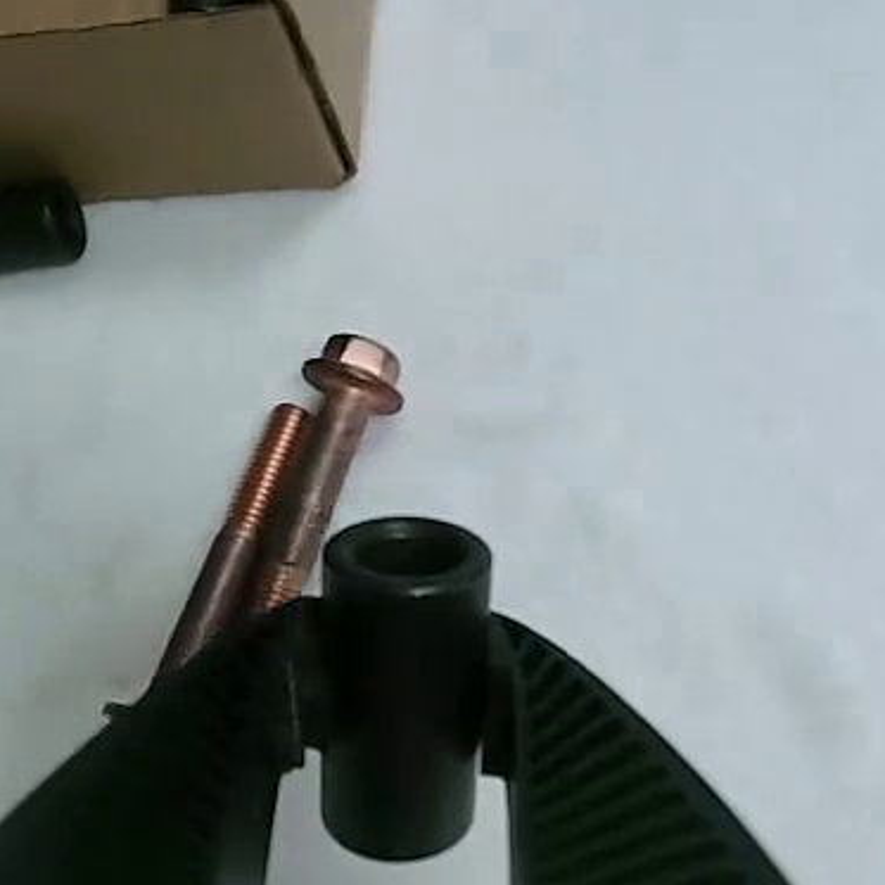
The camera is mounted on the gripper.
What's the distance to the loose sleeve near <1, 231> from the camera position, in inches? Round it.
~9 in.

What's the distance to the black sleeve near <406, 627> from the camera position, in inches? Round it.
~5 in.

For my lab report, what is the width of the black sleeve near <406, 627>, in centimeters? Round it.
~2 cm.

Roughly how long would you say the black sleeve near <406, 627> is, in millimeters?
~43 mm.

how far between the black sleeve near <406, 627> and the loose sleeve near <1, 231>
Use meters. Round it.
~0.16 m.

